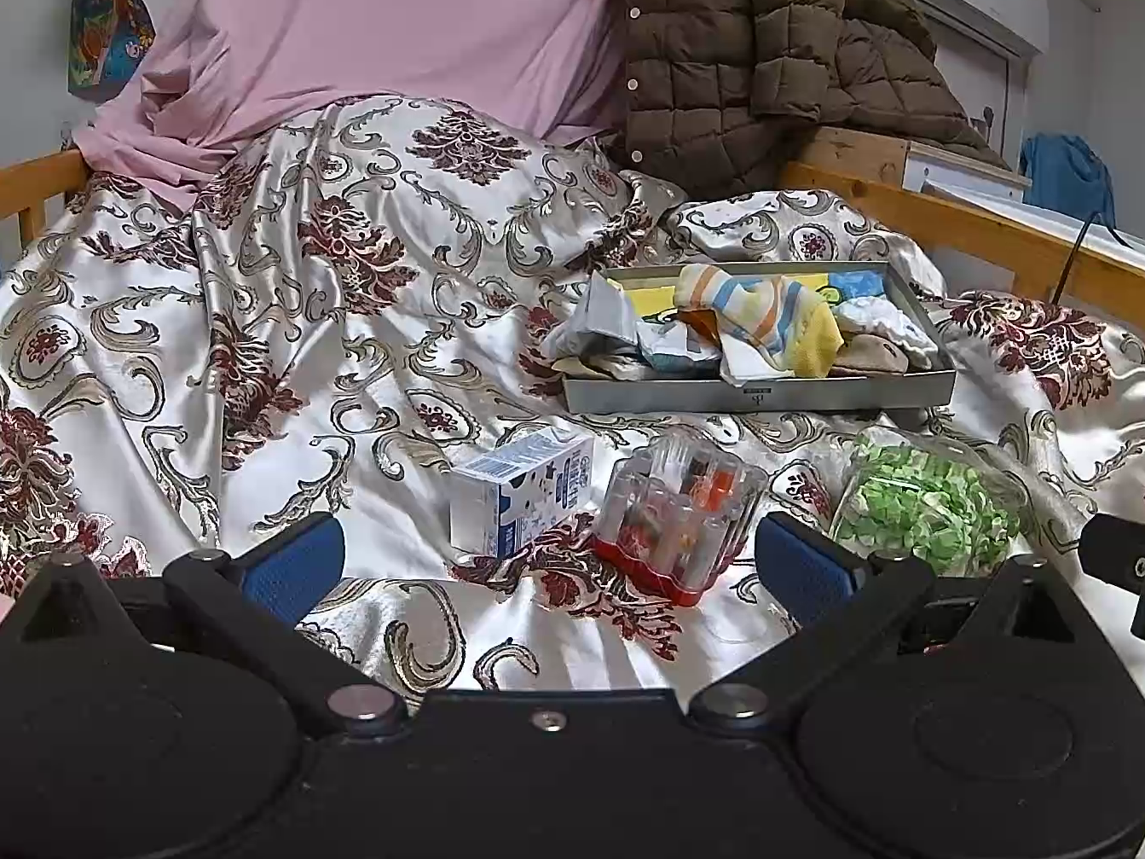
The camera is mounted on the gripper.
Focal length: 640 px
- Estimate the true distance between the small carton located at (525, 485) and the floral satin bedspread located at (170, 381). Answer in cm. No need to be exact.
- ~25 centimetres
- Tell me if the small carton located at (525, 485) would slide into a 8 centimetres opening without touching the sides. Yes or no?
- yes
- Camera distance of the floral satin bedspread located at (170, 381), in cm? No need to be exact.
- ~38 centimetres
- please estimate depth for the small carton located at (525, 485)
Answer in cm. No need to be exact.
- ~38 centimetres
